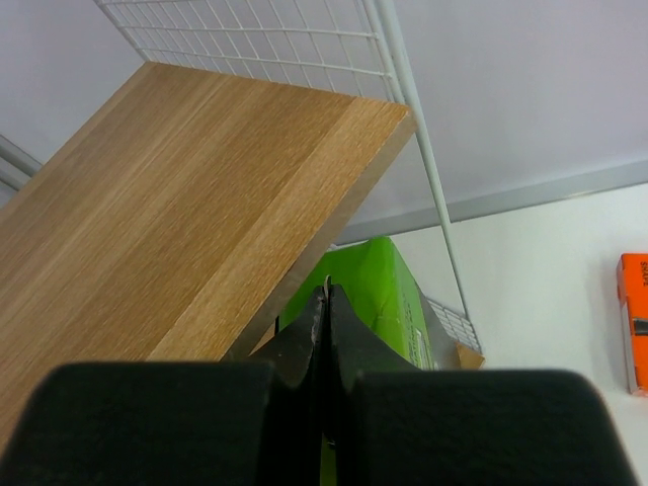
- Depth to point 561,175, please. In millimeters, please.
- 380 millimeters, roughly.
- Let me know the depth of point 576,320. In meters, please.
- 0.302 meters, roughly.
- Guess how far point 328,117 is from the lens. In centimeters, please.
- About 13.6 centimeters.
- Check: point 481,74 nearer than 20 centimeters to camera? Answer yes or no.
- no
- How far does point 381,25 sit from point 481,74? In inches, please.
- ~8.8 inches
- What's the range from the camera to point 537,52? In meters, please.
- Approximately 0.280 meters.
